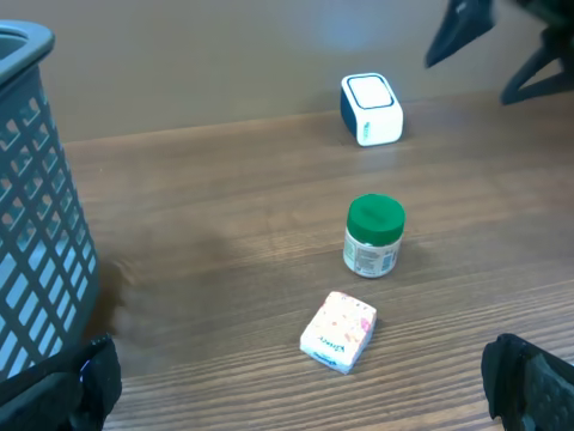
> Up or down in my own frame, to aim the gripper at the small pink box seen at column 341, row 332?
down
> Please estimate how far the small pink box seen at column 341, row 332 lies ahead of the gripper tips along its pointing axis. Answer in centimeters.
23.5
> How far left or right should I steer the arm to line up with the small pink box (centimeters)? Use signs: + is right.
3.4
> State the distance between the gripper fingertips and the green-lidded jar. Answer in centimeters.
34.4
